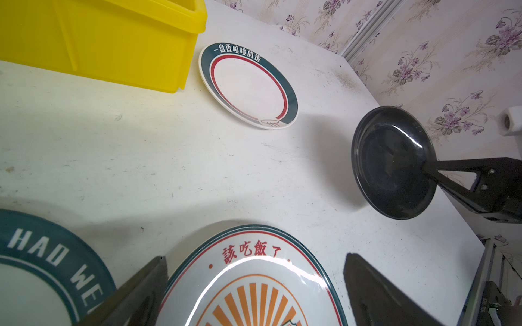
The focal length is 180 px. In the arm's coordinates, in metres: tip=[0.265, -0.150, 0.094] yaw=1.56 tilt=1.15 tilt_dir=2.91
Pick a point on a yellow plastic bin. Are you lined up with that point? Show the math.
Yellow plastic bin: at (127, 42)
Spot straight below the gripper: (212, 282)
Error right in the image ≈ -0.119 m
Error up in the image ≈ 0.169 m
Image right, in the arm's axes = (cos(yaw), sin(yaw)) = (cos(1.56), sin(1.56)) = (0.011, 1.000)
Image up, in the arm's axes = (-sin(yaw), cos(yaw)) = (-1.000, 0.011)
Move = error right × image right + error up × image up = -0.119 × (0.011, 1.000) + 0.169 × (-1.000, 0.011) = (-0.170, -0.117) m
New position = tip + move = (0.265, -0.150) + (-0.170, -0.117) = (0.095, -0.267) m
Distance to move = √((-0.170)² + (-0.117)²) = 0.206 m
Lined up (within 0.02 m)? 0.206 ≥ 0.02, so no
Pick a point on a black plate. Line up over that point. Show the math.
Black plate: at (392, 146)
Spot straight below the gripper: (212, 282)
Error right in the image ≈ 0.234 m
Error up in the image ≈ 0.165 m
Image right, in the arm's axes = (cos(yaw), sin(yaw)) = (cos(1.56), sin(1.56)) = (0.011, 1.000)
Image up, in the arm's axes = (-sin(yaw), cos(yaw)) = (-1.000, 0.011)
Move = error right × image right + error up × image up = 0.234 × (0.011, 1.000) + 0.165 × (-1.000, 0.011) = (-0.162, 0.236) m
New position = tip + move = (0.265, -0.150) + (-0.162, 0.236) = (0.103, 0.086) m
Distance to move = √((-0.162)² + 0.236²) = 0.286 m
Lined up before moving (within 0.02 m)? 0.286 ≥ 0.02, so no
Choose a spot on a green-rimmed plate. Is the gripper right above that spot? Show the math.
Green-rimmed plate: at (57, 282)
Spot straight below the gripper: (212, 282)
Error right in the image ≈ -0.099 m
Error up in the image ≈ -0.004 m
Image right, in the arm's axes = (cos(yaw), sin(yaw)) = (cos(1.56), sin(1.56)) = (0.011, 1.000)
Image up, in the arm's axes = (-sin(yaw), cos(yaw)) = (-1.000, 0.011)
Move = error right × image right + error up × image up = -0.099 × (0.011, 1.000) + (-0.004) × (-1.000, 0.011) = (0.003, -0.099) m
New position = tip + move = (0.265, -0.150) + (0.003, -0.099) = (0.268, -0.249) m
Distance to move = √(0.003² + (-0.099)²) = 0.099 m
Lined up (within 0.02 m)? 0.099 ≥ 0.02, so no
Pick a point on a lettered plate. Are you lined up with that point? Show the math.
Lettered plate: at (245, 83)
Spot straight below the gripper: (212, 282)
Error right in the image ≈ 0.019 m
Error up in the image ≈ 0.279 m
Image right, in the arm's axes = (cos(yaw), sin(yaw)) = (cos(1.56), sin(1.56)) = (0.011, 1.000)
Image up, in the arm's axes = (-sin(yaw), cos(yaw)) = (-1.000, 0.011)
Move = error right × image right + error up × image up = 0.019 × (0.011, 1.000) + 0.279 × (-1.000, 0.011) = (-0.279, 0.022) m
New position = tip + move = (0.265, -0.150) + (-0.279, 0.022) = (-0.014, -0.128) m
Distance to move = √((-0.279)² + 0.022²) = 0.280 m
Lined up (within 0.02 m)? 0.280 ≥ 0.02, so no
